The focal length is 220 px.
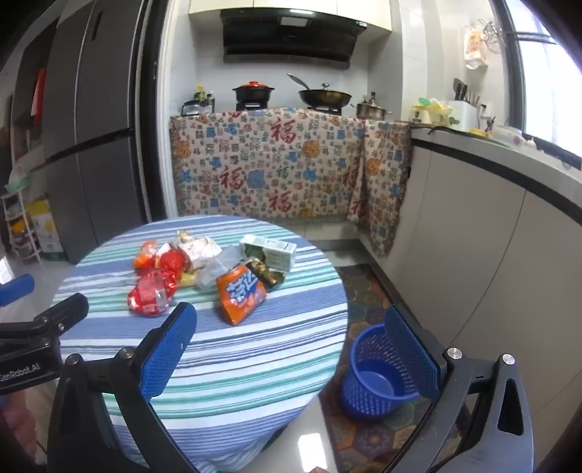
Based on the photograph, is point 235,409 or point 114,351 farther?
point 114,351

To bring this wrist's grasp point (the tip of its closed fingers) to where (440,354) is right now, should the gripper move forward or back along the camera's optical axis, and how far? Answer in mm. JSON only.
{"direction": "back", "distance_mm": 68}

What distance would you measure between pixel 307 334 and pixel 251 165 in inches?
35.36

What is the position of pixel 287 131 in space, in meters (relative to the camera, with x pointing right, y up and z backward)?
(-0.006, 0.515, -0.973)

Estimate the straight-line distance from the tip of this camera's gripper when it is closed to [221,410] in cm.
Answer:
20.7

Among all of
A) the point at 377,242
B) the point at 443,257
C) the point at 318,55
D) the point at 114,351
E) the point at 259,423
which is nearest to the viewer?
the point at 259,423

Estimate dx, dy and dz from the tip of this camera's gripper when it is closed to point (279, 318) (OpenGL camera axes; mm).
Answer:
(-16, -91, -227)

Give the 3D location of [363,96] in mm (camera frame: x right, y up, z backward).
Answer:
(570, 1106, -1400)

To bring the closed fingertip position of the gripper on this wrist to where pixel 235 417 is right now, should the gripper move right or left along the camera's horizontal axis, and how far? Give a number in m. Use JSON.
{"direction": "left", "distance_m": 0.065}

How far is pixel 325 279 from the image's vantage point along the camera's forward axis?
1.499 feet

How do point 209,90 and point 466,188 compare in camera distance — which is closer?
point 466,188

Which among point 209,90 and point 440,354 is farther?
point 209,90

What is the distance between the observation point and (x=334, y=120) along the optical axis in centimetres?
96.6

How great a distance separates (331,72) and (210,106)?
91.0cm

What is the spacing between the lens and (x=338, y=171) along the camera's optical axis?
1102mm

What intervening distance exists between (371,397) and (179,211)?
1.174 m

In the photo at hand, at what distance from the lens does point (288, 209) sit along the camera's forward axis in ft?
3.863

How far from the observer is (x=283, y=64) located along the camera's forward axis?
4.105ft

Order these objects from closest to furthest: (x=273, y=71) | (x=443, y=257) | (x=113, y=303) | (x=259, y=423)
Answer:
(x=259, y=423), (x=113, y=303), (x=443, y=257), (x=273, y=71)

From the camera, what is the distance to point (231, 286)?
334 millimetres

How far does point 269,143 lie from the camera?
99.2cm

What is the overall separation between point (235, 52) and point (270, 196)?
108.6cm

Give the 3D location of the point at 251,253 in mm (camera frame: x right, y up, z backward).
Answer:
(-81, -27, -479)

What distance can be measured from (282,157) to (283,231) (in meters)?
0.546

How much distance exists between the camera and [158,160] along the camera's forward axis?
89.8cm

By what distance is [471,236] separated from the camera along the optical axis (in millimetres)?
505

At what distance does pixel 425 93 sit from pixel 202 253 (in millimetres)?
1467
